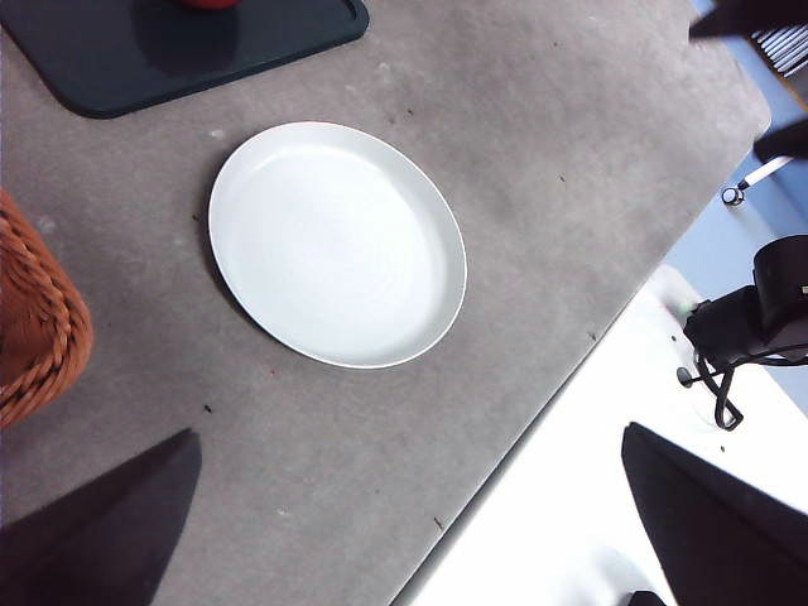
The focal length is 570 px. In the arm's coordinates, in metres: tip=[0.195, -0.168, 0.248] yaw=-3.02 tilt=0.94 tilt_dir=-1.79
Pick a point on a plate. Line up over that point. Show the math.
Plate: at (337, 240)
Where the gripper would land: (241, 553)
Error right in the image: about 0.036 m
Error up in the image: about 0.203 m
Image right, in the arm's axes = (cos(yaw), sin(yaw)) = (cos(-3.02), sin(-3.02)) = (-0.993, -0.121)
Image up, in the arm's axes = (-sin(yaw), cos(yaw)) = (0.121, -0.993)
Move = error right * image right + error up * image up = 0.036 * (-0.993, -0.121) + 0.203 * (0.121, -0.993) = (-0.011, -0.206) m
New position = tip + move = (0.195, -0.168) + (-0.011, -0.206) = (0.184, -0.374) m
Length of the move = sqrt((-0.011)^2 + (-0.206)^2) = 0.206 m
Lined up before moving (within 0.02 m)? 0.206 >= 0.02, so no
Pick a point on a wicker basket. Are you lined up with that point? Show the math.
Wicker basket: at (46, 328)
Where the gripper would land: (241, 553)
Error right in the image: about -0.106 m
Error up in the image: about 0.081 m
Image right, in the arm's axes = (cos(yaw), sin(yaw)) = (cos(-3.02), sin(-3.02)) = (-0.993, -0.121)
Image up, in the arm's axes = (-sin(yaw), cos(yaw)) = (0.121, -0.993)
Move = error right * image right + error up * image up = -0.106 * (-0.993, -0.121) + 0.081 * (0.121, -0.993) = (0.115, -0.068) m
New position = tip + move = (0.195, -0.168) + (0.115, -0.068) = (0.310, -0.236) m
Length of the move = sqrt(0.115^2 + (-0.068)^2) = 0.134 m
Lined up (within 0.02 m)? 0.134 >= 0.02, so no
